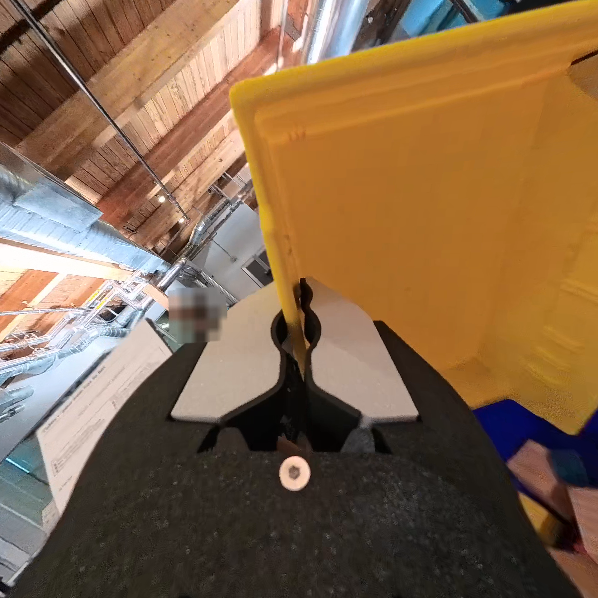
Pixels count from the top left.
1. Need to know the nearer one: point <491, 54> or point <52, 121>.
point <491, 54>
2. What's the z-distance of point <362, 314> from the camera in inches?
3.9 inches
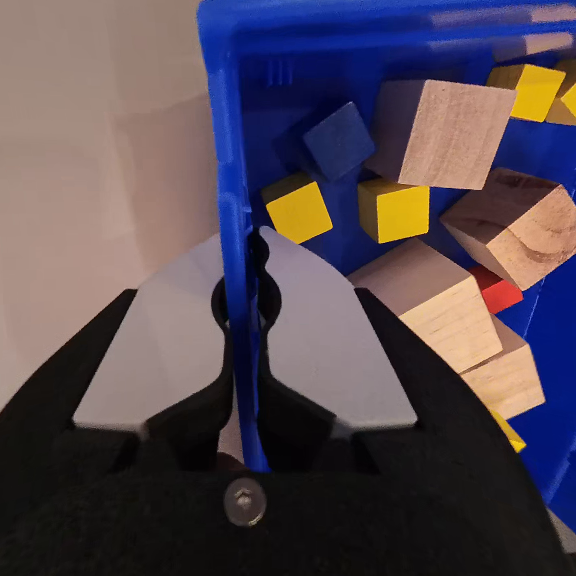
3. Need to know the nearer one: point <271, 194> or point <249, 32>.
point <249, 32>
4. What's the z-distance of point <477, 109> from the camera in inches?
5.3 inches
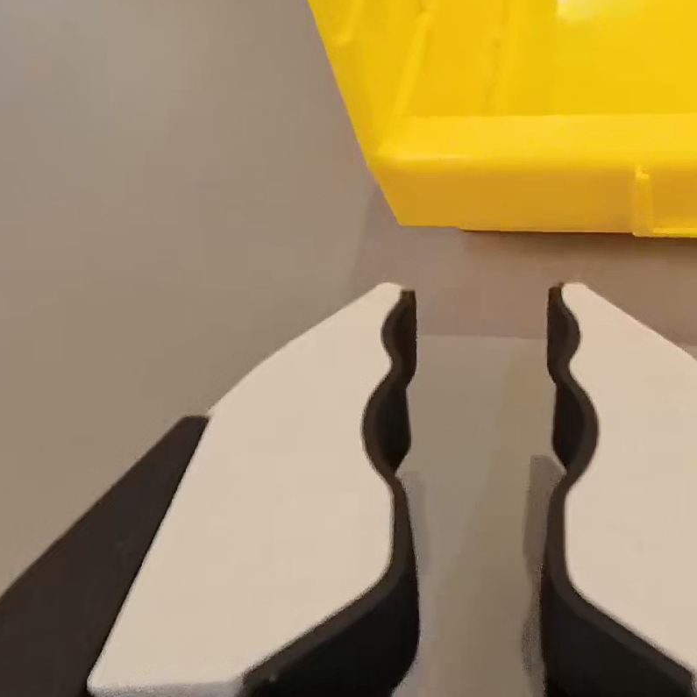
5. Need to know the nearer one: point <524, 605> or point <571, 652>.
point <571, 652>
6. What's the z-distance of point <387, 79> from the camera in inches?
6.7 inches
